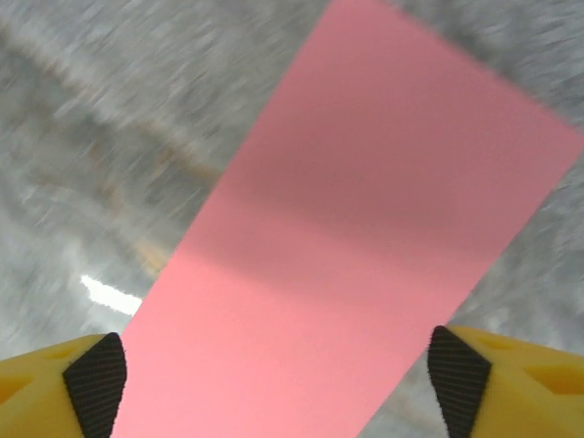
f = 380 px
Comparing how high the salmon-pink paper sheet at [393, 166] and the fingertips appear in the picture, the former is higher.
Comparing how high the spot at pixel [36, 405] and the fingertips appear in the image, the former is lower.
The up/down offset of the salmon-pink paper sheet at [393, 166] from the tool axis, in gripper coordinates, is 28 mm up.
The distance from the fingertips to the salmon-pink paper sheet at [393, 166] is 72 mm.
